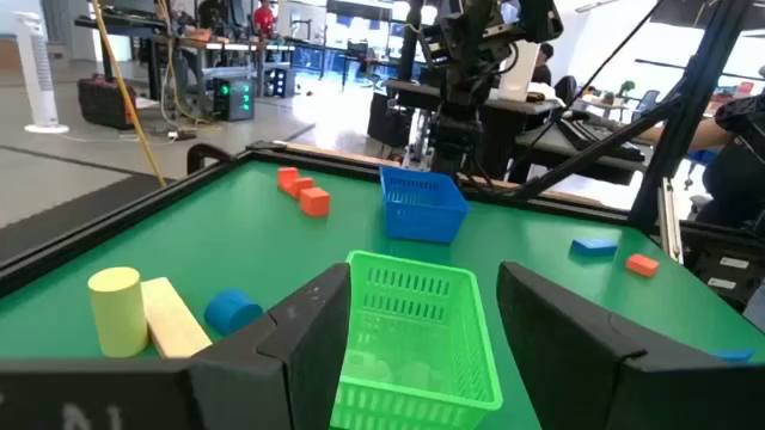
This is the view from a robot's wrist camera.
How far left or right of the fingertips is the yellow-green block at pixel <115, 282>, in mm? Count right as positive. -> -194
Would the gripper still be short of the green tray at pixel <418, 376> after advancing 290 mm in the direction it points? -> no
How far is the yellow-green block at pixel <115, 282> from me, looking through this camera, in mm? -> 260
